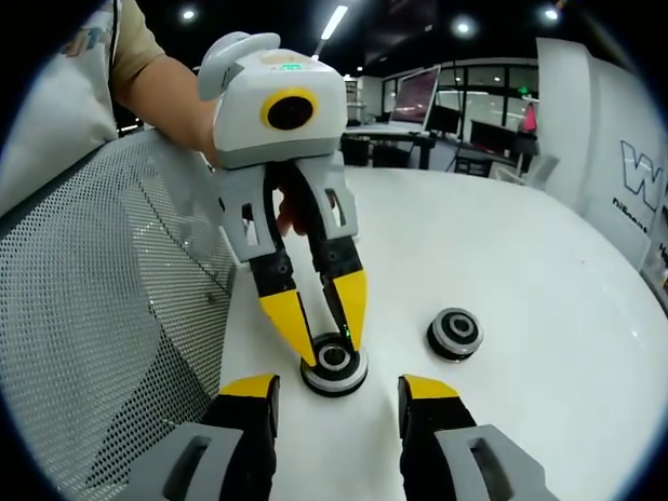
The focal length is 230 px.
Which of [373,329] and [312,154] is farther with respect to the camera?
[373,329]

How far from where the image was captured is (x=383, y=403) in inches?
4.63

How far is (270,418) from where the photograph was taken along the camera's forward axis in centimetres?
7.1

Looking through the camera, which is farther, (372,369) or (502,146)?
(502,146)

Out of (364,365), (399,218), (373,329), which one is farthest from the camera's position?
(399,218)

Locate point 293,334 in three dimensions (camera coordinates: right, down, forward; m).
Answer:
(-0.022, 0.045, 0.116)

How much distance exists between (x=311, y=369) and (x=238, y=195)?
0.367 feet

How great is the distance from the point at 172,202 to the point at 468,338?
0.307m

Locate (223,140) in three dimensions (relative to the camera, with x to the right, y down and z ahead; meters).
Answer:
(-0.058, -0.058, 0.100)

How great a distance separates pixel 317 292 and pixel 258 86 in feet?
0.548

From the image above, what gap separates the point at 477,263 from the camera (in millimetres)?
240

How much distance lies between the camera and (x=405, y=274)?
0.224 m

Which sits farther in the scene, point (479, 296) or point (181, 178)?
point (181, 178)

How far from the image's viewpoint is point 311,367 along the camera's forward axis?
121 millimetres

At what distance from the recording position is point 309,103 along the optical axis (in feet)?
0.318

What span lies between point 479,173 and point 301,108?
7.652ft

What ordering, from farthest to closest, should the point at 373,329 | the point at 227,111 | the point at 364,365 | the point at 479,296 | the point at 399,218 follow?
the point at 399,218 > the point at 479,296 > the point at 373,329 > the point at 364,365 > the point at 227,111

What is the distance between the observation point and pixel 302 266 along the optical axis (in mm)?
234

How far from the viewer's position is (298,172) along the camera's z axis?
0.467 feet

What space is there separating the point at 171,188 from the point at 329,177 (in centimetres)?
19.0

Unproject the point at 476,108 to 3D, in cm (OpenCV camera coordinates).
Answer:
(232.6, -241.7, 271.6)

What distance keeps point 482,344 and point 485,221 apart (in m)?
0.284

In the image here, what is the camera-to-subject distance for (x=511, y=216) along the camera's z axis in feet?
1.272
